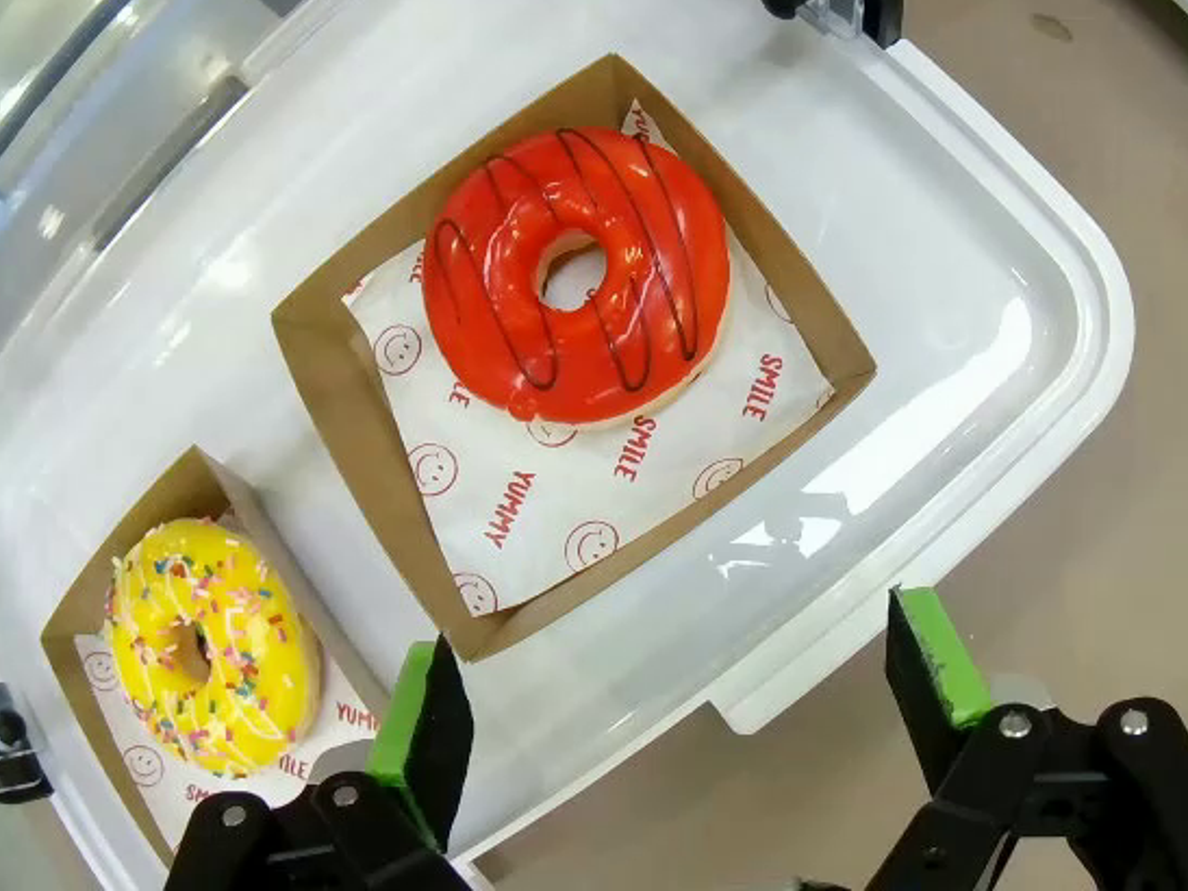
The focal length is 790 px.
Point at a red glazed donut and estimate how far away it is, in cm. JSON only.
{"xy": [591, 364], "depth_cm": 21.4}
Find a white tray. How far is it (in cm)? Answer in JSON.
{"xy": [982, 292], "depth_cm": 23.1}
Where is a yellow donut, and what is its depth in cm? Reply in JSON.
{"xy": [216, 653], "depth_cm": 22.2}
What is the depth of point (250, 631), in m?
0.223
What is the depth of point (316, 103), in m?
0.285
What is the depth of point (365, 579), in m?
0.252
